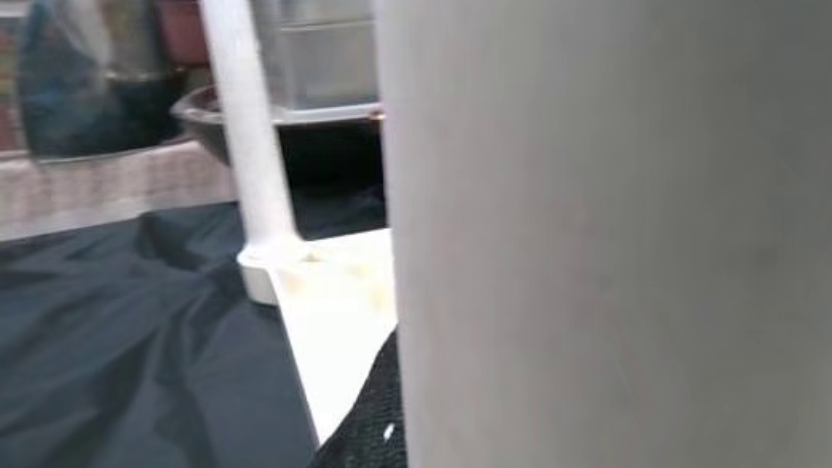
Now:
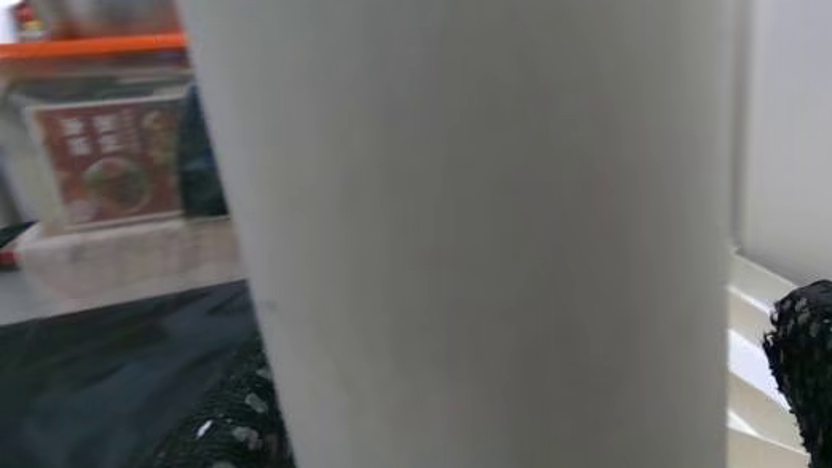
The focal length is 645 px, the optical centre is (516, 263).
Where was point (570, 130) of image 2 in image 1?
out of view
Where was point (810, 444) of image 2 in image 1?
on the gripper
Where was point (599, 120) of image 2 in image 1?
out of view
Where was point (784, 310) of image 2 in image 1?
on the gripper
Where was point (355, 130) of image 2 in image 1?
out of view
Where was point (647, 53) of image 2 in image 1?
out of view
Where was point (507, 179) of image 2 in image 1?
out of view
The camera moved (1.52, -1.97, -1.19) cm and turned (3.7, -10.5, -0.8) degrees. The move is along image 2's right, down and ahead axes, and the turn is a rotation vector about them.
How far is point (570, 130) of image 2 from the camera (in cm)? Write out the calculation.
Match in image 1: out of view, so can't triangulate
Depth by eye ~ 5.1 cm
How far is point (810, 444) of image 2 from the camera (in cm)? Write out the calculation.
Match in image 1: it moves with the camera, so can't triangulate
Depth by eye ~ 8.4 cm
